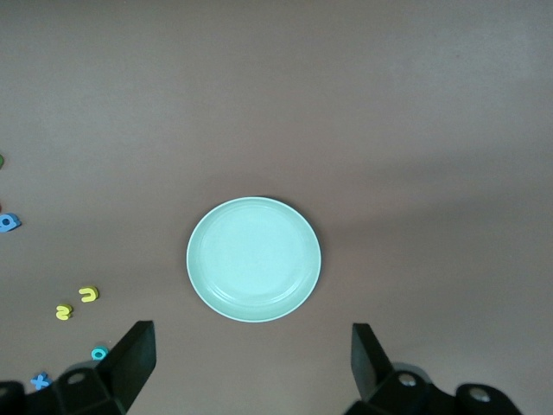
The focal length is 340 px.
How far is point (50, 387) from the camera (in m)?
0.10
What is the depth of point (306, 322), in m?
0.55
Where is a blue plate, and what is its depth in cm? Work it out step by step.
Position in the image: (254, 251)
Endpoints: (187, 259), (320, 259)
Apparent size = 320 - 187 = 133 px
Real size: about 19.8 cm
Distance from the camera = focal length * real size / apparent size = 340 * 19.8 / 133 = 50.6 cm
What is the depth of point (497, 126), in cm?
47.4
